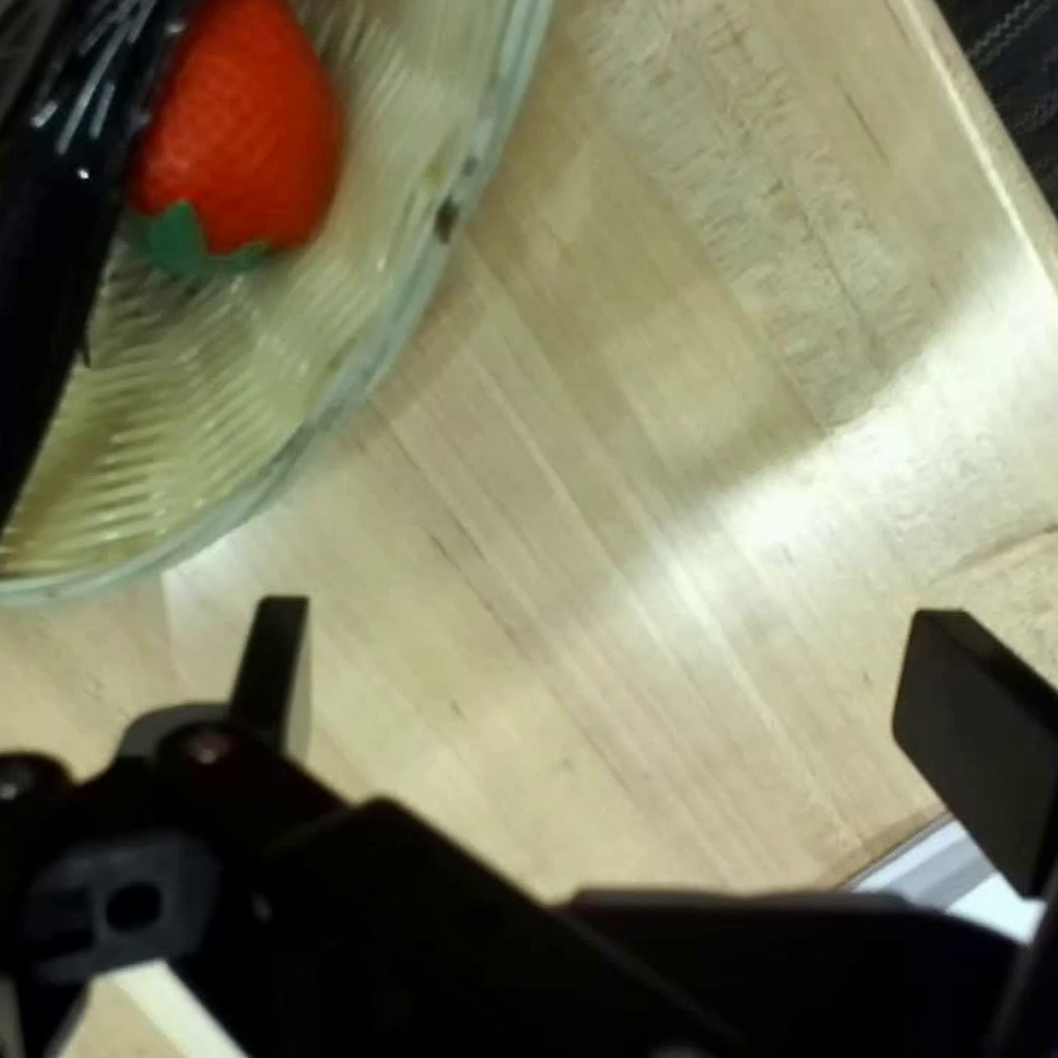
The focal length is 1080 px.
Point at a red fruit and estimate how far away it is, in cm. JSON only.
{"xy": [240, 152], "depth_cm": 17.7}
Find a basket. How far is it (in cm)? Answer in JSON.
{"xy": [240, 362], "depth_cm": 20.7}
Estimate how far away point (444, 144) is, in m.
0.180
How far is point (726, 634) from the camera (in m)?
0.235
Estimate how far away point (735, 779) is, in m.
0.247
